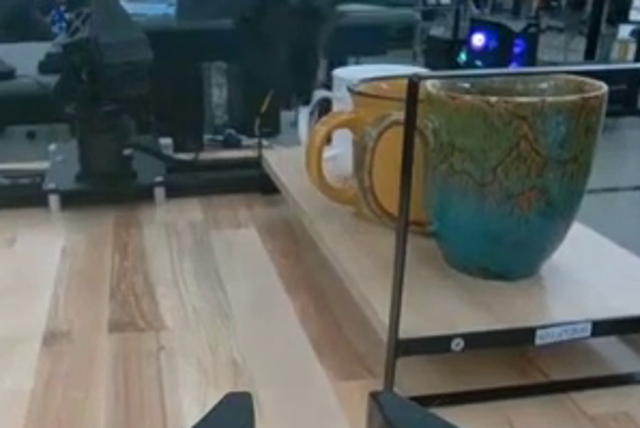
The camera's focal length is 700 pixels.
Placing cropped thumbnails of the white mug at (338, 155) and the speckled olive-and-teal glazed mug at (514, 127) side by side in their original left-to-right order, which would be at the right end, the speckled olive-and-teal glazed mug at (514, 127) or the white mug at (338, 155)? Answer: the speckled olive-and-teal glazed mug
Should someone behind the camera, looking the same way, grab the speckled olive-and-teal glazed mug at (514, 127) with their right or left hand if they want to reach across their body? Answer: left
Want the shelf board at (595, 282) farther from the image centre? Push it from which side, right or left? Answer: left
